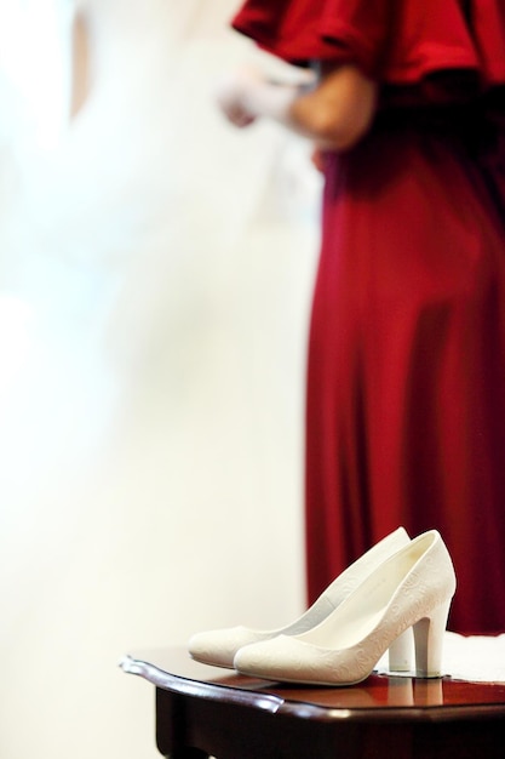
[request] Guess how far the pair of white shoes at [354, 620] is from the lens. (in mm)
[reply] About 1566 millimetres.
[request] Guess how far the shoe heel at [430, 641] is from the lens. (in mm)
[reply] About 1545 millimetres.
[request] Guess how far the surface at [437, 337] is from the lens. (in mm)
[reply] About 2212 millimetres.
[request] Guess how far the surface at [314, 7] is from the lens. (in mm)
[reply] About 2325 millimetres.
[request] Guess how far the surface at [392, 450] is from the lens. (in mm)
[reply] About 2199 millimetres.
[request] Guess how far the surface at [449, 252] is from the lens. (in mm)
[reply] About 2249 millimetres.
